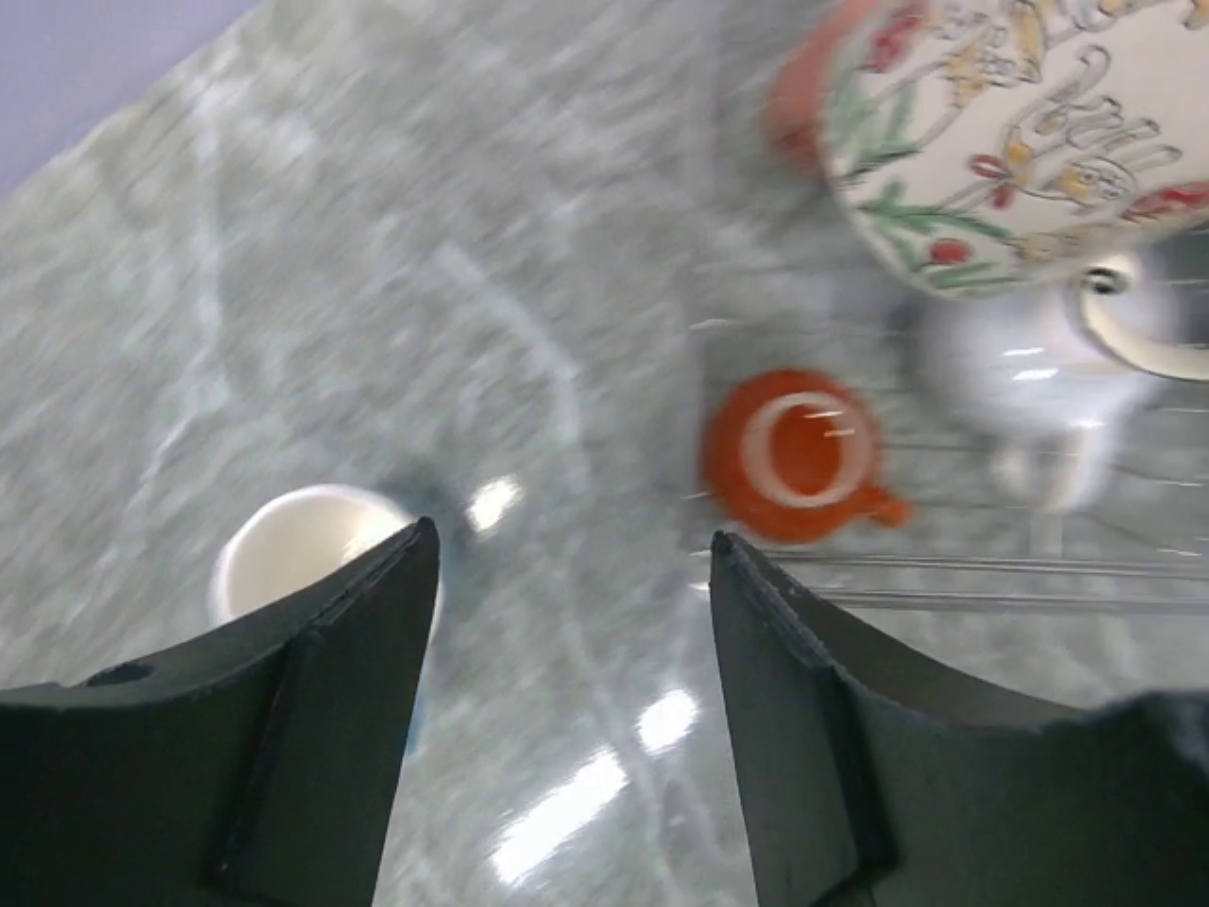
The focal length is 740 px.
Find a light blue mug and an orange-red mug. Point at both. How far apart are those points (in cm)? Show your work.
Light blue mug: pixel (303, 547), depth ≈ 29.9 cm
Orange-red mug: pixel (794, 450), depth ≈ 32.2 cm
Offset across the image ≈ 20.8 cm
Depth offset = 32.2 - 29.9 = 2.3 cm
Straight-line distance = sqrt(offset across the image^2 + depth offset^2) = sqrt(20.8^2 + 2.3^2) = 20.9 cm
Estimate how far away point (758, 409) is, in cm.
32.4
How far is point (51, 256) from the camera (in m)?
0.388
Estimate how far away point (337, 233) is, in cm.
39.9
